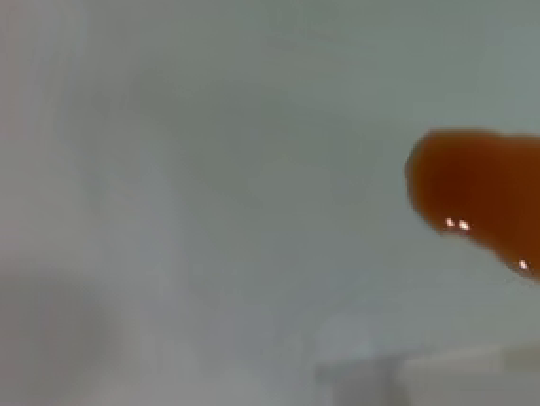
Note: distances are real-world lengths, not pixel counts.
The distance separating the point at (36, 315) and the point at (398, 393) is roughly 3.2 inches.
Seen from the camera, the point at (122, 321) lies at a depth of 10.3 inches.
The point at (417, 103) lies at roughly 11.1 inches from the camera.
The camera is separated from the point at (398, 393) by 10.5 inches.
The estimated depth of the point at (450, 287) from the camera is 10.8 inches.
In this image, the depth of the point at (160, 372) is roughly 10.3 inches.
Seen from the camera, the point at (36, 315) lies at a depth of 10.2 inches.
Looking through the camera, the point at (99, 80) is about 10.7 inches away.
